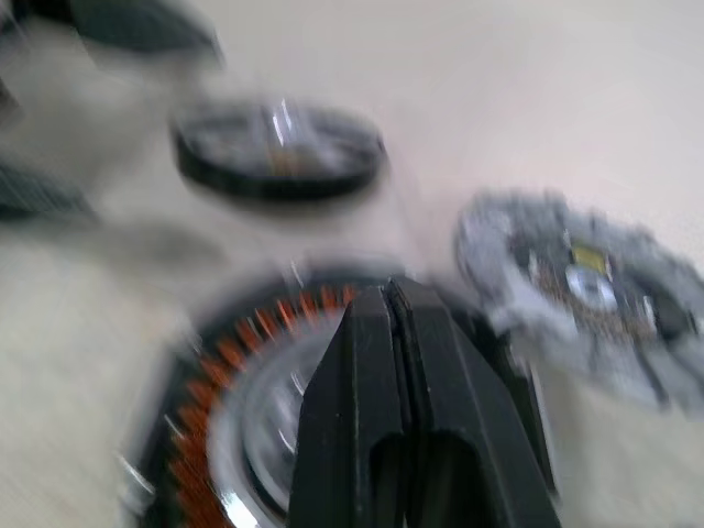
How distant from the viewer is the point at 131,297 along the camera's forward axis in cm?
15.9

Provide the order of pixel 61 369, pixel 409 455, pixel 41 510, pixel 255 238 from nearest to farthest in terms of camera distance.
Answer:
pixel 409 455 → pixel 41 510 → pixel 61 369 → pixel 255 238

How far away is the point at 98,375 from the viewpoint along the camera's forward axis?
13.6 cm

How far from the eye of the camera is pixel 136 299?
15.8 centimetres

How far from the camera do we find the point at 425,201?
0.609ft

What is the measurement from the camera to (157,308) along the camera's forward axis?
155mm

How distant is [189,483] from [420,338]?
0.069 metres

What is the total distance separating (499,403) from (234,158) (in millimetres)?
139

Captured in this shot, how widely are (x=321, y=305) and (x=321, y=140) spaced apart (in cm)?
9.6

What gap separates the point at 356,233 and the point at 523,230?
0.063m

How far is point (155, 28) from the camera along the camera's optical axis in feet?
0.498

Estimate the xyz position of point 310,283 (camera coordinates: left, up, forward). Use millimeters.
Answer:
(11, -6, 132)

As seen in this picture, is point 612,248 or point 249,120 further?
point 249,120

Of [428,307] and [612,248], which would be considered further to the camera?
[612,248]

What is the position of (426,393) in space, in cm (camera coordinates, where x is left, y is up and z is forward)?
(-1.1, -1.8, 6.0)

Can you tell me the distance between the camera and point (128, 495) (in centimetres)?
11.2

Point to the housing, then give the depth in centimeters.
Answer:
[237, 408], 11.0 centimeters

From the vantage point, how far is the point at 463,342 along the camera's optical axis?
2.82 inches
